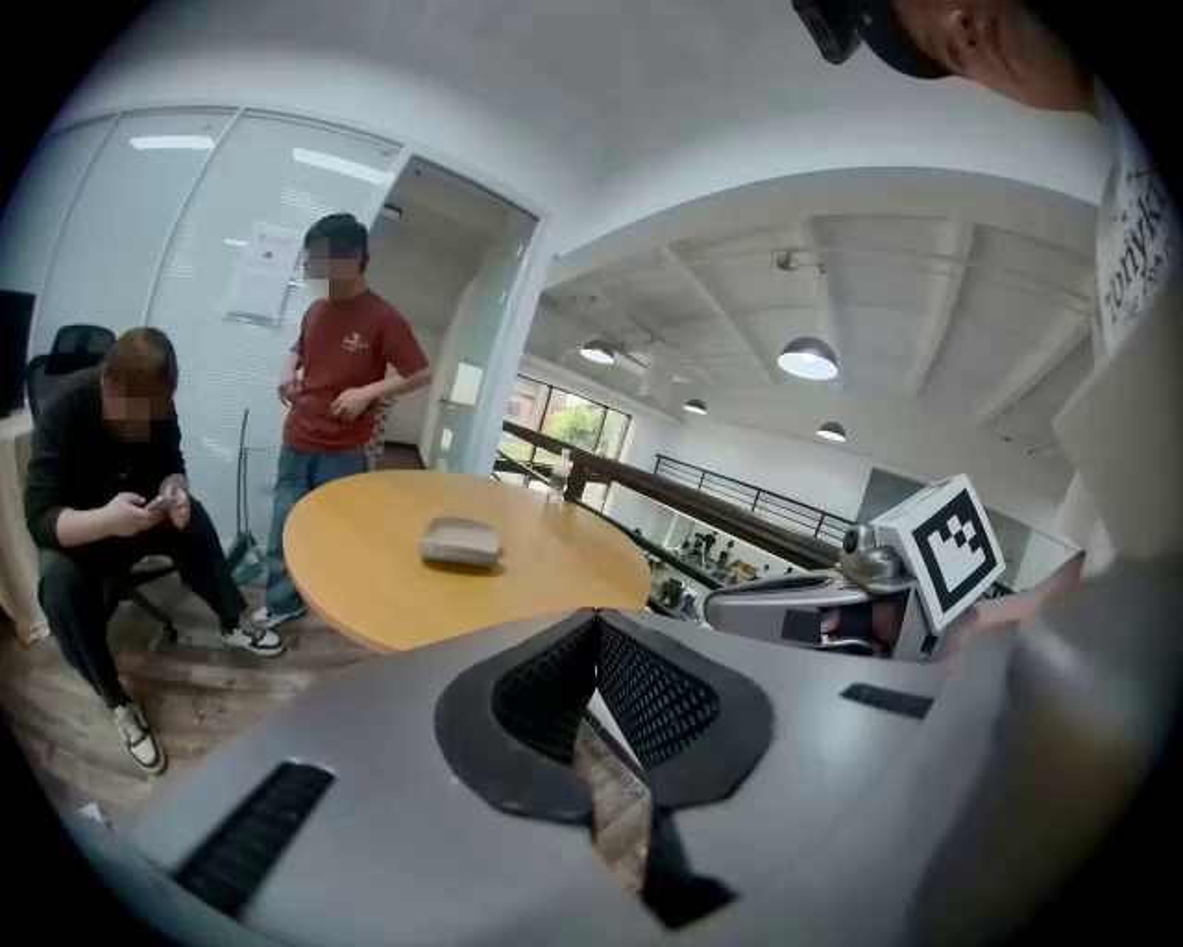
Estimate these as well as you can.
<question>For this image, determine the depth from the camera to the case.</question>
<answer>20.4 inches</answer>
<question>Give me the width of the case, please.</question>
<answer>6.3 inches</answer>
